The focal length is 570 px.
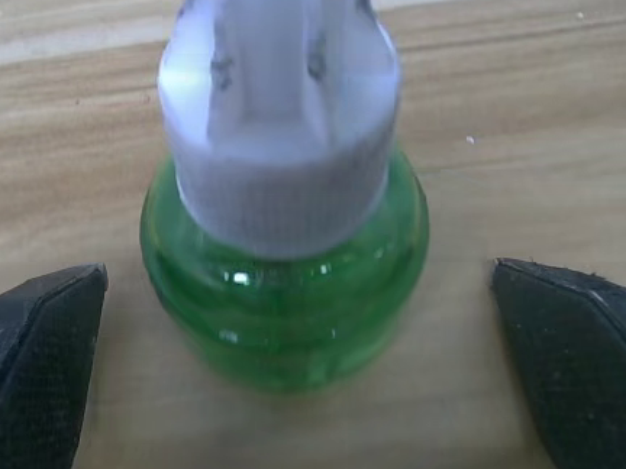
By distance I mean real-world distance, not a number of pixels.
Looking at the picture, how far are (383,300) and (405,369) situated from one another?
0.01 m

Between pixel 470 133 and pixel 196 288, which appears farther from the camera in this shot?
pixel 470 133

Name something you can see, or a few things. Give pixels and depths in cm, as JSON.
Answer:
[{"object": "green bottle", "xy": [284, 281], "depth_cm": 7.7}]

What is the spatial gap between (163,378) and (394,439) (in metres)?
0.04

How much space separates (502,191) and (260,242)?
0.215 ft

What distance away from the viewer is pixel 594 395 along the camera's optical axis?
0.07 meters

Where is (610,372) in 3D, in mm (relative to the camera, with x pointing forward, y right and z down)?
(71, 35, 16)

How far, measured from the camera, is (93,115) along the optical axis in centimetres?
12.7

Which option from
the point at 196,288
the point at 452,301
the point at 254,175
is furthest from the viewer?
the point at 452,301

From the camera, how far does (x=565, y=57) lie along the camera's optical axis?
0.14 meters

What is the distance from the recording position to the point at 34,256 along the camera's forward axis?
106 millimetres

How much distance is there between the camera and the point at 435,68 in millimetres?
135

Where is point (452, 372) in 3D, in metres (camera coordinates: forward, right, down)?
(0.098, 0.023, 0.023)

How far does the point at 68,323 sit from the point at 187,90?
0.04m

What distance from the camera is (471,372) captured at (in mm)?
98

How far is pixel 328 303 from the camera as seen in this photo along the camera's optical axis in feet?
0.27

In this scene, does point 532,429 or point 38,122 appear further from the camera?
point 38,122

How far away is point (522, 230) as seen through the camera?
0.367ft
